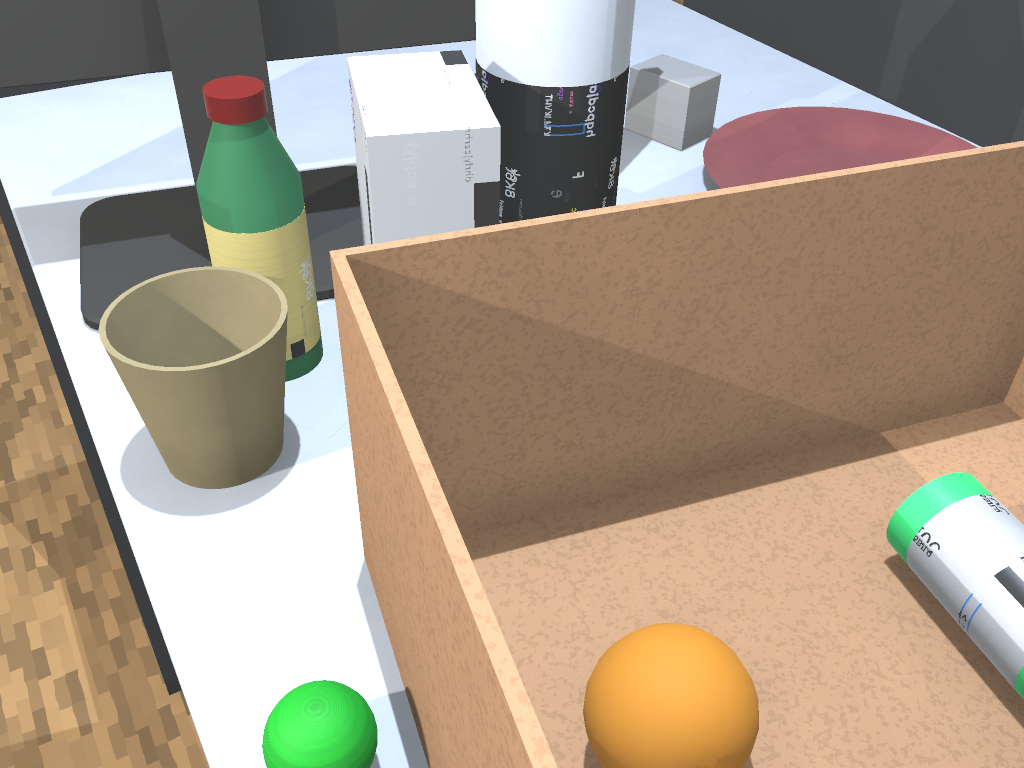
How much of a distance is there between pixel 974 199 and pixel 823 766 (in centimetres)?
26.3

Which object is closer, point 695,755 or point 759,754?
point 695,755

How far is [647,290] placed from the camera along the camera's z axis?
16.36 inches

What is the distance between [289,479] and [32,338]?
186.1 cm

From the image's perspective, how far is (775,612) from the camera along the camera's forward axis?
1.443 feet

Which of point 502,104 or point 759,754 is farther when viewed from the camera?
point 502,104

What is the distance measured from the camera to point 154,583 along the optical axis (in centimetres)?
45.0

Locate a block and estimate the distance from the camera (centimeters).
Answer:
(672, 101), 79.9 centimeters

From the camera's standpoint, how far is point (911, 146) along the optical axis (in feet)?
2.653

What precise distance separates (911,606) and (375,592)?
24.6 cm

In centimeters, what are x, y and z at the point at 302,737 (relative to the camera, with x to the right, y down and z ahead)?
(-7.5, 12.7, 34.7)

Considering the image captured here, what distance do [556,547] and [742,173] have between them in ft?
1.367

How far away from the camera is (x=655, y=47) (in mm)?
1007

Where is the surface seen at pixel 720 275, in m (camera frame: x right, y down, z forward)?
(0.091, -0.048, 0.425)

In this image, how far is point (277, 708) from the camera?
360 mm

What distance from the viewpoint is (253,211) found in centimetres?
49.6

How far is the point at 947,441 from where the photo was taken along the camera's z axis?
53.3cm

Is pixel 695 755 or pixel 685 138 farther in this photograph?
pixel 685 138

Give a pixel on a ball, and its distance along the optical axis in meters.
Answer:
[320, 728], 0.348 meters
